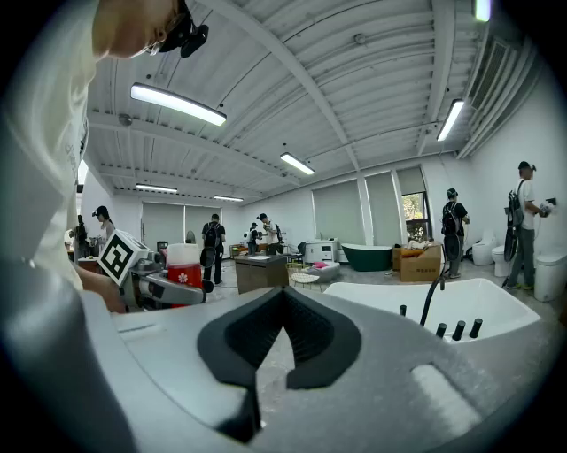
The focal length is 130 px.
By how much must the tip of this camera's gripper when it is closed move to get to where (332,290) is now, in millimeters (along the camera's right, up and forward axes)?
(455, -558, 1011)

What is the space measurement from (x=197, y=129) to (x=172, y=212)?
414.7 centimetres

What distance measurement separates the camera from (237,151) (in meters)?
2.45

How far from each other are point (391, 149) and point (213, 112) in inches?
141.40

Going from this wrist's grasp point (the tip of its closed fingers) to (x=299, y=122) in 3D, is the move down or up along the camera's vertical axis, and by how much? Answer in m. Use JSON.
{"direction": "up", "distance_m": 1.688}

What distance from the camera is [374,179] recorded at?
322.7 cm

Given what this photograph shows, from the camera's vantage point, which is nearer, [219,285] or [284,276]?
[284,276]

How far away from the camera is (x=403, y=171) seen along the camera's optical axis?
273.0cm

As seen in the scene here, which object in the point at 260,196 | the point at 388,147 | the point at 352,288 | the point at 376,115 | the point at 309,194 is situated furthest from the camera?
the point at 260,196

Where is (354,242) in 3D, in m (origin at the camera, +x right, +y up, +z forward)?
(2.022, -0.533, 3.543)

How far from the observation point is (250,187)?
4.66 m

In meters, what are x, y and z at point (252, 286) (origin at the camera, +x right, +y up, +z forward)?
(-0.473, -0.929, 1.872)

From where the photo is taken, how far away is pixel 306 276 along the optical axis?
5.877 ft

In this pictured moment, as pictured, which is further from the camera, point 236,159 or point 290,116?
point 236,159

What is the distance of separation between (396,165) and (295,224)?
3567mm

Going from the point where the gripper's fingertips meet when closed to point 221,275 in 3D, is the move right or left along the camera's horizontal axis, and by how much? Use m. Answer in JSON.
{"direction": "left", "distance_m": 1.718}

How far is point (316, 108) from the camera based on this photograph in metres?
1.56

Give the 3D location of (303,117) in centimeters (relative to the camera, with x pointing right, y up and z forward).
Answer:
(30.3, 165.1, 173.5)

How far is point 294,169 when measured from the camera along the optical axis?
353.1 centimetres

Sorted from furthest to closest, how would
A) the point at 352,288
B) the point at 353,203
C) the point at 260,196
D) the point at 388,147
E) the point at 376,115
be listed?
the point at 260,196 → the point at 353,203 → the point at 388,147 → the point at 376,115 → the point at 352,288

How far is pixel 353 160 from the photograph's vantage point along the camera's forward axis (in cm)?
281.4

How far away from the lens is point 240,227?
613.6cm

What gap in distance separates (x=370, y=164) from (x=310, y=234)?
2705 millimetres

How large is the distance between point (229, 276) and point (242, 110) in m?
3.63

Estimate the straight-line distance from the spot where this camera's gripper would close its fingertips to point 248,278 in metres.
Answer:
2.03

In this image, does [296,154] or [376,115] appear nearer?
[376,115]

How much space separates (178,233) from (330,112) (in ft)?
19.77
